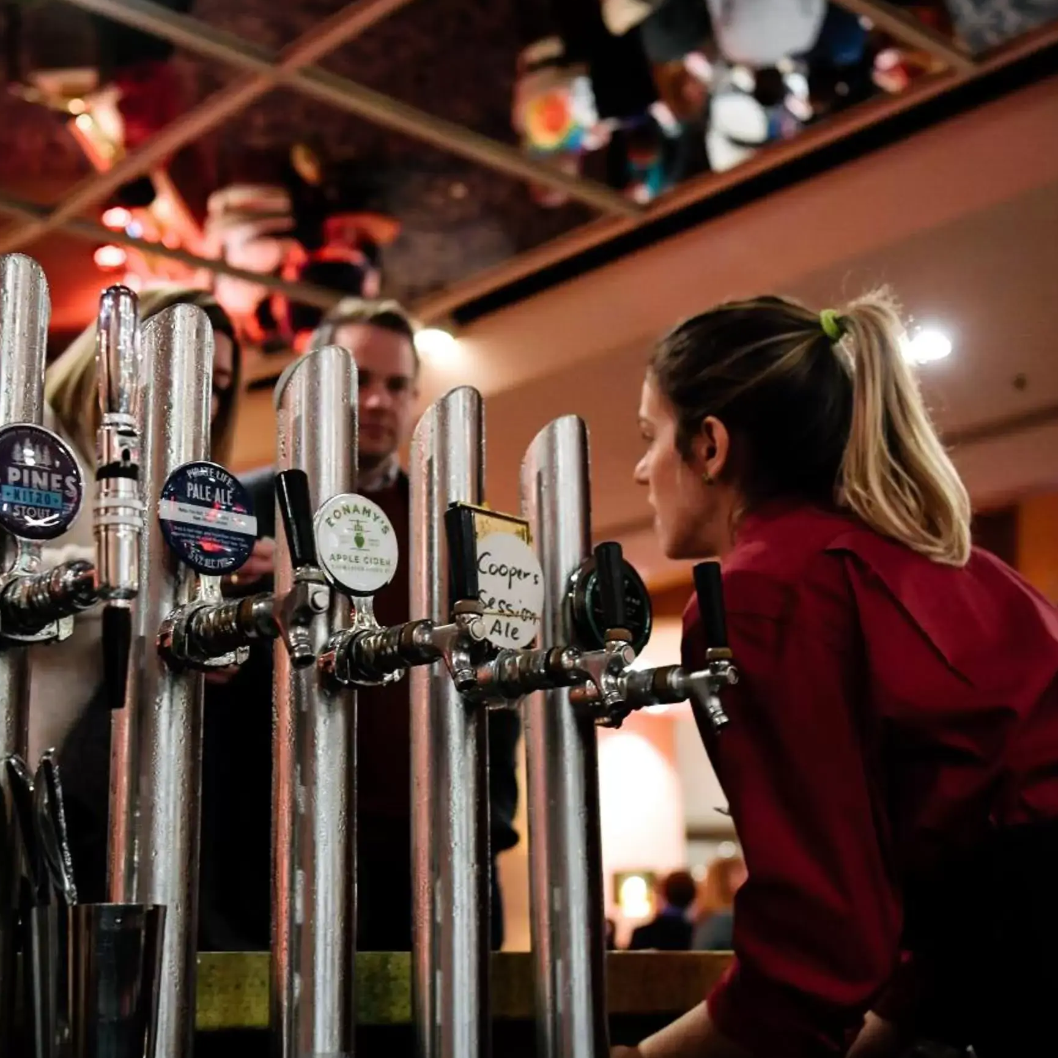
how wide the man in dark jacket at (372, 703) is? Approx. 0.40 m
